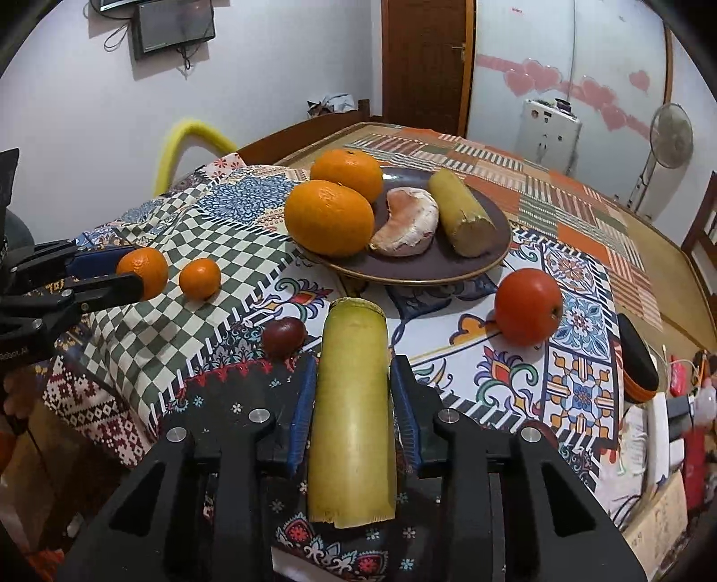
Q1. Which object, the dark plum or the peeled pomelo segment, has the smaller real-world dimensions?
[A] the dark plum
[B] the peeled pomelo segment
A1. A

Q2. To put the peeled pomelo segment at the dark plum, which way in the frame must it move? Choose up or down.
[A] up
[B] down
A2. B

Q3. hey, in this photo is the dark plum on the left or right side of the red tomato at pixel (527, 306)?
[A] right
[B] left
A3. B

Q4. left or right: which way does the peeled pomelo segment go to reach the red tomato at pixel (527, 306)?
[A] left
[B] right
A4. B

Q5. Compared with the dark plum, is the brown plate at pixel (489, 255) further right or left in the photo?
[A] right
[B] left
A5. A

